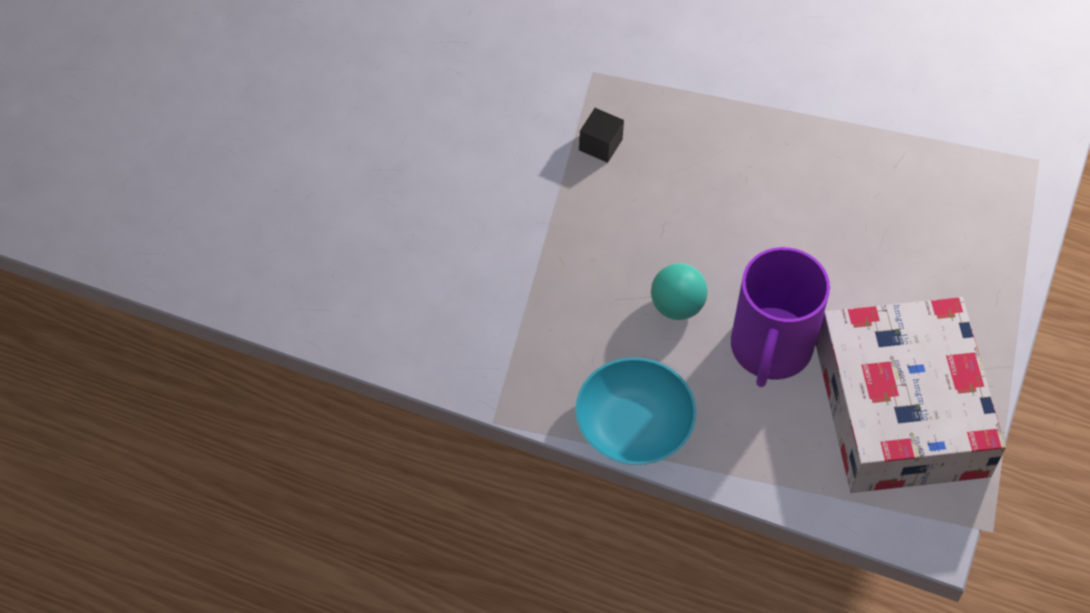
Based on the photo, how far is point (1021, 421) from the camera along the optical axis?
2.669 metres

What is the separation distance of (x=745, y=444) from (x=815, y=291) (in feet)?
0.537

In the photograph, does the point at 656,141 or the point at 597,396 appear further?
the point at 656,141

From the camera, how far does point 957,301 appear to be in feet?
5.974

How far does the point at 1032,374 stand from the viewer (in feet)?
8.887

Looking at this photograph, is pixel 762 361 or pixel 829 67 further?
pixel 829 67

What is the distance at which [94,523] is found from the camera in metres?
2.568

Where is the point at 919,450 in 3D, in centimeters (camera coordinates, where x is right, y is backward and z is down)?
(34.8, -173.7, 13.4)

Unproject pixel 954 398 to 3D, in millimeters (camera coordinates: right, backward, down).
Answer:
(386, -1766, 86)

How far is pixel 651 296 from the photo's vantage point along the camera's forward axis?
1861mm

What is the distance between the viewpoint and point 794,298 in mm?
1859

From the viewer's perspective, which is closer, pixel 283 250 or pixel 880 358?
pixel 880 358

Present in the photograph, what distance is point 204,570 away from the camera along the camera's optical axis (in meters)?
2.534

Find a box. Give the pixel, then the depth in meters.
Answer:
[909, 395], 1.767 meters

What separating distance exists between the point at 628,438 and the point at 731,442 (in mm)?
100

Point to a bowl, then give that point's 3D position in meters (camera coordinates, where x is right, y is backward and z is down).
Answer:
[635,410], at (0.088, -1.823, 0.102)

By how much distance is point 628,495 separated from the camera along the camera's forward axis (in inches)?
102.36

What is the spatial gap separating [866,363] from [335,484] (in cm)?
103.2

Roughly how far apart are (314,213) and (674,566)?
33.89 inches
